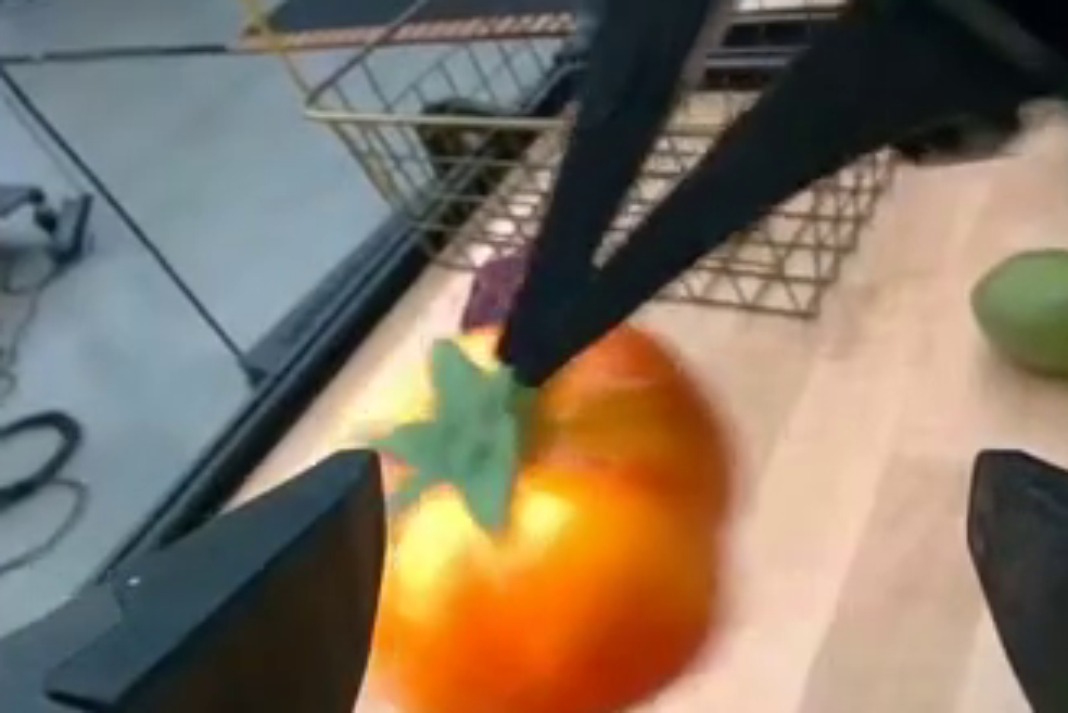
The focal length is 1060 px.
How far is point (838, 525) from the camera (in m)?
0.404
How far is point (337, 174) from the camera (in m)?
2.713
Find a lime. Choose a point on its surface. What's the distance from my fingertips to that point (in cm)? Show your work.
Where the fingertips would meet: pixel (682, 517), depth: about 11.0 cm
Lime: pixel (1050, 301), depth: about 40.9 cm
Ahead = object depth - fingertip depth = 40.9 - 11.0 = 29.9 cm
Right of the fingertips: about 17.1 cm
Down from the fingertips: about -3.2 cm
Straight-line distance = sqrt(ahead^2 + right^2 + down^2) = sqrt(29.9^2 + 17.1^2 + (-3.2)^2) = 34.6 cm
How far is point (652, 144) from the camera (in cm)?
14.3
